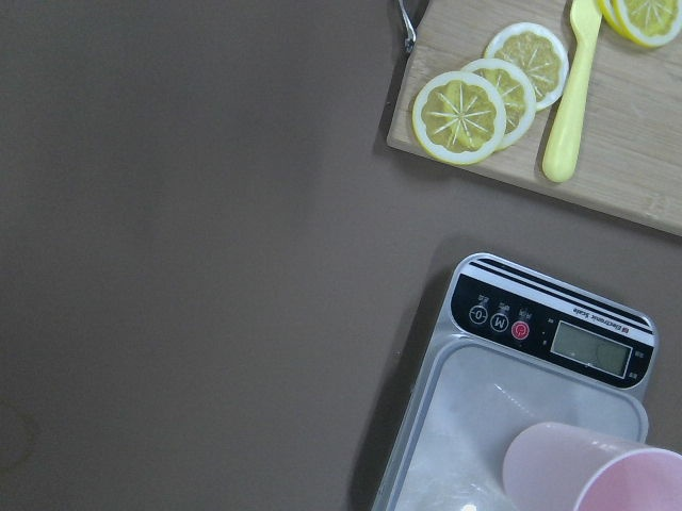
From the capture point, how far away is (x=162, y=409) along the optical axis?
30.3 cm

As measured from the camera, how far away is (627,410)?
30.3 centimetres

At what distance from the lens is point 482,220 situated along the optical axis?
0.333 meters

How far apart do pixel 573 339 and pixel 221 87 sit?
0.276m

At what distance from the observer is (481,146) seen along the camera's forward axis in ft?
1.014

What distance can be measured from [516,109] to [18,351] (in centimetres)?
33.8

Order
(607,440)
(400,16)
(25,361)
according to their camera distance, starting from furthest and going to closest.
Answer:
(400,16)
(25,361)
(607,440)

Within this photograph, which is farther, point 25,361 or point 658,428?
point 658,428

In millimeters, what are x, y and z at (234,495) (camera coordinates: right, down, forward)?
(-66, 147, 307)

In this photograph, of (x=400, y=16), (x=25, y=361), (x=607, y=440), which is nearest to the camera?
(x=607, y=440)

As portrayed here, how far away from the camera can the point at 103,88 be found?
305 millimetres

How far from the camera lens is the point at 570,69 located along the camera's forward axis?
323 millimetres

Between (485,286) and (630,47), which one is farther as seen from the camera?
(630,47)

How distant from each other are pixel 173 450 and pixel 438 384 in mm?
166

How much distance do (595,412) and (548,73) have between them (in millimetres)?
215

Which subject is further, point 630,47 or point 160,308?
point 630,47

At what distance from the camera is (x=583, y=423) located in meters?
0.298

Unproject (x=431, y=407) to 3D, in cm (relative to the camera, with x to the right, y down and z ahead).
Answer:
(5.2, 8.6, 28.7)

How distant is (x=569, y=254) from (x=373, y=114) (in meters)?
0.165

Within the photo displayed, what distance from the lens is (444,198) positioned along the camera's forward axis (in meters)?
0.330

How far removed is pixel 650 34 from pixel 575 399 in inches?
9.61

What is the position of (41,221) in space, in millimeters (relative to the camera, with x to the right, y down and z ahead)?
(-181, -22, 298)

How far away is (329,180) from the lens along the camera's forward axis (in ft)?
1.053
